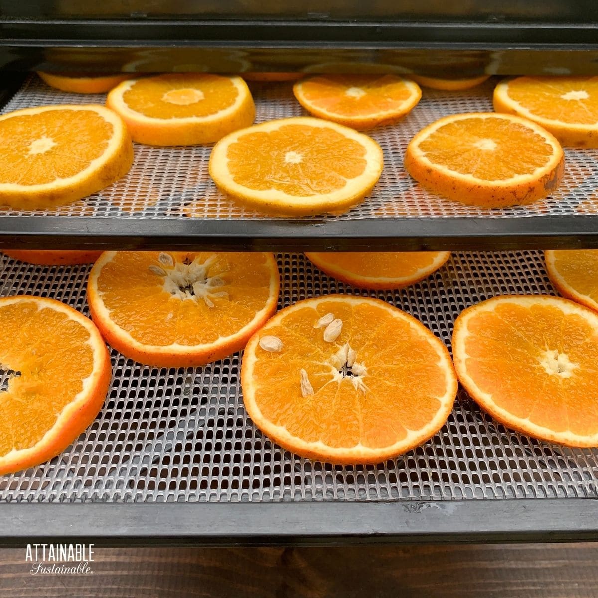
**Question:** distance from camera to the spot at pixel x=349, y=486 (centimeters)?
**Answer:** 24.4 cm.

**Question:** I'd like the distance from the camera to the orange slice at pixel x=347, y=380. In centimeters, please.
**Answer:** 25.8 cm.

**Question:** Distance from the orange slice at pixel x=347, y=380 to the spot at pixel x=380, y=208 (centimeters)?
**Answer:** 5.9 cm.

